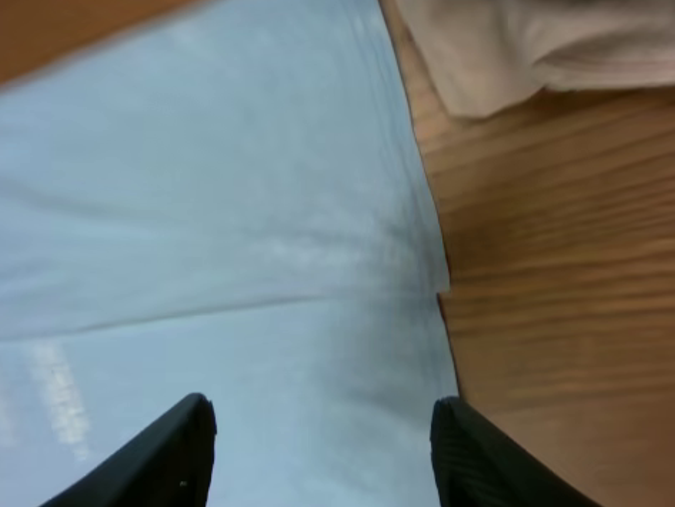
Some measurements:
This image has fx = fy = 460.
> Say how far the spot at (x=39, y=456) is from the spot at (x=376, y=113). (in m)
About 0.332 m
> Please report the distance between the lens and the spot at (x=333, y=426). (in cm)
About 27.1 cm
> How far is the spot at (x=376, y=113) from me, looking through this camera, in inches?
About 9.0 in
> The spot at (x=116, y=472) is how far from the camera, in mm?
About 61 mm
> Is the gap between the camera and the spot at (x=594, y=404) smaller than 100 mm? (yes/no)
No
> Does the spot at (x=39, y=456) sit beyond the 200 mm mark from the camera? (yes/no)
Yes
